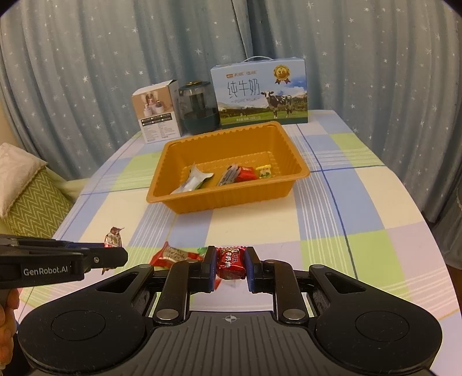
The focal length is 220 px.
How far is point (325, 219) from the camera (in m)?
0.325
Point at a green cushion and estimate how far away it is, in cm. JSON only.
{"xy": [45, 208], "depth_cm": 82.5}
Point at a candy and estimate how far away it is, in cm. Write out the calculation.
Position in the image: (230, 264)
Edges: (231, 246), (231, 279)
Span in the image = 279 - 246 = 33 px
Actual span ~ 2.0 cm
Distance = focal length * actual span / span in the image = 220 * 2.0 / 33 = 13.3 cm
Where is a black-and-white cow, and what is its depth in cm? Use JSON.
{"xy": [275, 101], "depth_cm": 58.2}
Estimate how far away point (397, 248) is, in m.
0.249
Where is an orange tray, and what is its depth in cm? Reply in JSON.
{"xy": [255, 145], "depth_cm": 48.9}
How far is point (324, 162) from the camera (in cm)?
44.0
